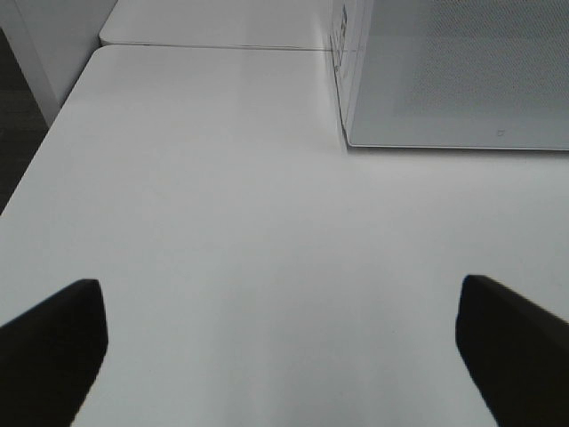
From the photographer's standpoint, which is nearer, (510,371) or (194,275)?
(510,371)

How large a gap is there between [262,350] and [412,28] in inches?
13.01

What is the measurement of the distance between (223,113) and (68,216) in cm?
24.2

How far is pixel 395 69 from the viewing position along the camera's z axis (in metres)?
0.465

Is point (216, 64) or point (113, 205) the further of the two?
point (216, 64)

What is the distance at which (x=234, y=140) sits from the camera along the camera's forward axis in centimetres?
57.3

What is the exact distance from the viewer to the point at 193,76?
2.215 feet

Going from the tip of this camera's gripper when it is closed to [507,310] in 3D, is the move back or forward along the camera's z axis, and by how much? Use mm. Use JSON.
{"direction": "back", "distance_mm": 22}

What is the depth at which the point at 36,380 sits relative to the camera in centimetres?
8.9

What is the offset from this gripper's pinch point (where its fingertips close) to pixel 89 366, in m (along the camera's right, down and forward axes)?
(-0.048, 0.012, -0.010)

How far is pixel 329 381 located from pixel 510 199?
303mm

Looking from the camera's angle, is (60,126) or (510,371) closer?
(510,371)

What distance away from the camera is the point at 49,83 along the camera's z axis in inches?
24.32

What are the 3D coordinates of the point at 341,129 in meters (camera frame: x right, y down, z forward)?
(0.080, -0.088, 0.593)

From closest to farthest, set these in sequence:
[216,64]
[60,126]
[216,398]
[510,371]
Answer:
[510,371] < [216,398] < [60,126] < [216,64]

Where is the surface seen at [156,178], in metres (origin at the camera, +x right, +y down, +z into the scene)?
(-0.149, -0.019, 0.522)

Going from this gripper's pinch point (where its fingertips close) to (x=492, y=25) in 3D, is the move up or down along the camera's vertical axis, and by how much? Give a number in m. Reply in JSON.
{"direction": "up", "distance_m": 0.197}

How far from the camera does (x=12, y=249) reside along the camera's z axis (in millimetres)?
448

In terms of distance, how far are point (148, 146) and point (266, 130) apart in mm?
153

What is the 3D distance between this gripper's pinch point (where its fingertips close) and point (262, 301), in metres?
0.299

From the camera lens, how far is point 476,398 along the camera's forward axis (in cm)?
35.5

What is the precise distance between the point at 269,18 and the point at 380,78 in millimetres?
425

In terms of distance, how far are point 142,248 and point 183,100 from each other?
10.26 inches

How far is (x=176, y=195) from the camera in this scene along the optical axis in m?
0.503

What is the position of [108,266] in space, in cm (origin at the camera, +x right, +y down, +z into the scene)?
(-17.2, 7.1, 43.5)

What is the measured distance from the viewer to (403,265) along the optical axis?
0.443m

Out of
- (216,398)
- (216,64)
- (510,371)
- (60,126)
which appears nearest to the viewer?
(510,371)
